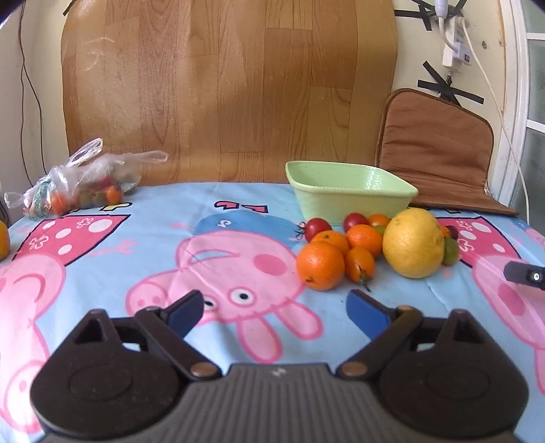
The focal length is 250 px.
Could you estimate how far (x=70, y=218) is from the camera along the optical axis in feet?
1.01

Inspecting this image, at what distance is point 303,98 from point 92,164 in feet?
1.34

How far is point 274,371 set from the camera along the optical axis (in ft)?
0.19

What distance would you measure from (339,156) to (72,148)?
25.09 inches

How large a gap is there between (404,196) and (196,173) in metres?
0.39

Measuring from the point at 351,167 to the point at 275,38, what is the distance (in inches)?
11.23

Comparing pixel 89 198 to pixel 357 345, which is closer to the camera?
pixel 357 345

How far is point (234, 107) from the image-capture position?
0.44m

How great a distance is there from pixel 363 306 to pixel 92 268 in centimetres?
25.1

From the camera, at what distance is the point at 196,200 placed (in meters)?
0.38

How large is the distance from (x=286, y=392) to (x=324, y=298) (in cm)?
15.2

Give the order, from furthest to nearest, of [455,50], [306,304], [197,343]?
[455,50], [306,304], [197,343]

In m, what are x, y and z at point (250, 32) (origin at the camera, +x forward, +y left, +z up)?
(0.359, 0.054, 0.376)

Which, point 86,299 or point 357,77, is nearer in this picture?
point 86,299

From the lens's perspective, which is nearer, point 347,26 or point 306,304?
point 306,304

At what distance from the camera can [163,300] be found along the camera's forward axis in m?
0.19

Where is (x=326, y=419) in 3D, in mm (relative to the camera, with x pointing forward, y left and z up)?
(42, -10, -38)

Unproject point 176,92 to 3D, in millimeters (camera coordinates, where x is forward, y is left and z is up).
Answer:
(416, 201, 281)

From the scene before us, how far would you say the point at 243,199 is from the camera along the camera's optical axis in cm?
38.8

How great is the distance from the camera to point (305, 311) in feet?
0.61

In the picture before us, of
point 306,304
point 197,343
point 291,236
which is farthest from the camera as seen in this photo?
point 291,236

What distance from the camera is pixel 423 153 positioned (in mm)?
486

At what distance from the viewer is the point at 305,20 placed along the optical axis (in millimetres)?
349
